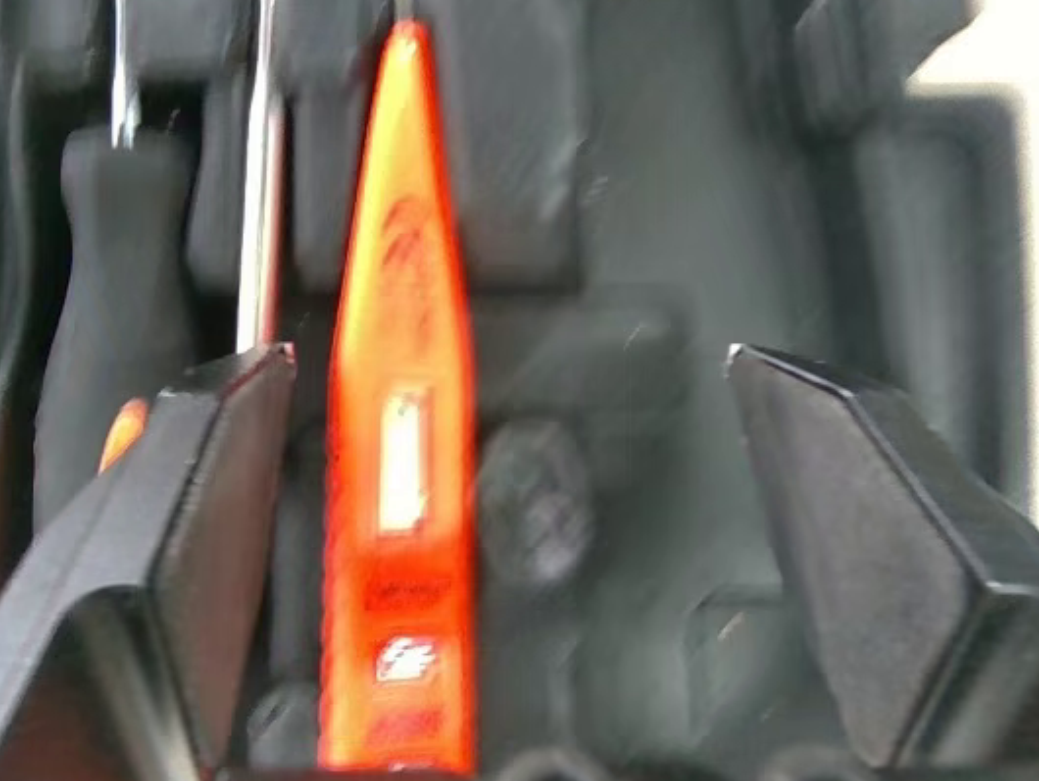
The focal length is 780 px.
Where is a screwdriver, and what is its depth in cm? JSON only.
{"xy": [400, 689], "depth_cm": 9.4}
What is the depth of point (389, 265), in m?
0.105
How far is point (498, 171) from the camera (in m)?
0.107
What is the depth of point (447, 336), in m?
0.104
